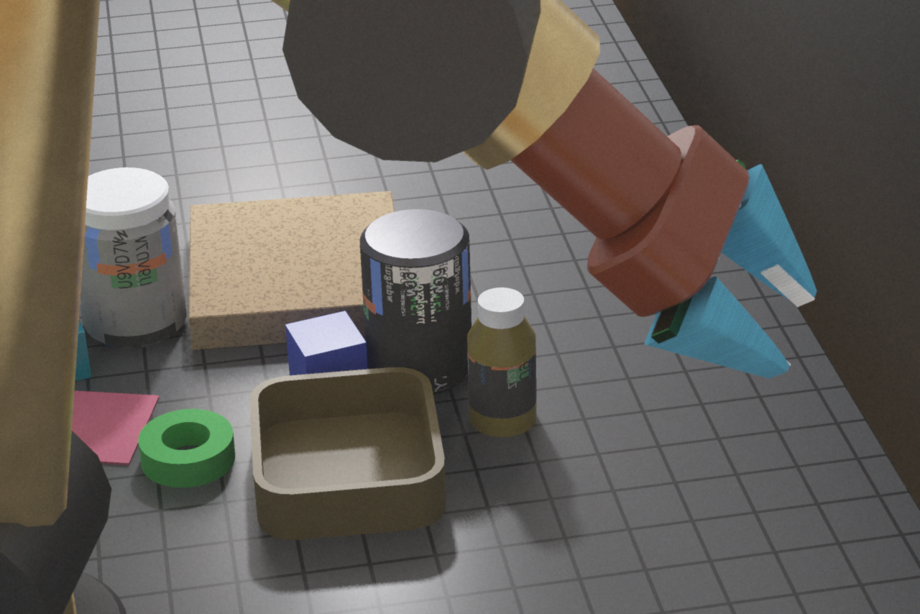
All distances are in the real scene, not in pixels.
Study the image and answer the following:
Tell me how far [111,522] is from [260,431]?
11.5 cm

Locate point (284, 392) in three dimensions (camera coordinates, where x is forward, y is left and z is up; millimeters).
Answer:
(1432, 117, -57)

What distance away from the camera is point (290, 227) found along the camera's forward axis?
1.617 m

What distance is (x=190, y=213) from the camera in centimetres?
164.0

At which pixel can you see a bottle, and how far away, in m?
(502,365), 1.398 m

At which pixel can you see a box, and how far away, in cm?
[276,265], 157.0 cm

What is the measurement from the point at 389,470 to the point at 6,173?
1.492 ft

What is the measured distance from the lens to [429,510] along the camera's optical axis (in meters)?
1.343

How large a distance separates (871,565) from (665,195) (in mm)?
423

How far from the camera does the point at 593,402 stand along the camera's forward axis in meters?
1.460

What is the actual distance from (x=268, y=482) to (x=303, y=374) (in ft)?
0.278

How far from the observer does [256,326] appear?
4.992ft

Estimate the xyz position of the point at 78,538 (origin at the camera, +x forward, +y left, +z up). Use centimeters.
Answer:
(117.3, 20.9, -12.7)

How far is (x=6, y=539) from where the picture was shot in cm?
111.8

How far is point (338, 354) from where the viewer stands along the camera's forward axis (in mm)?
1447

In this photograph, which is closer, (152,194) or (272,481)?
(272,481)

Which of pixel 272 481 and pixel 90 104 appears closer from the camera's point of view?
pixel 90 104

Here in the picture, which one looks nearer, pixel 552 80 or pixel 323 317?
pixel 552 80

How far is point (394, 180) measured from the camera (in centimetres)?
173.5
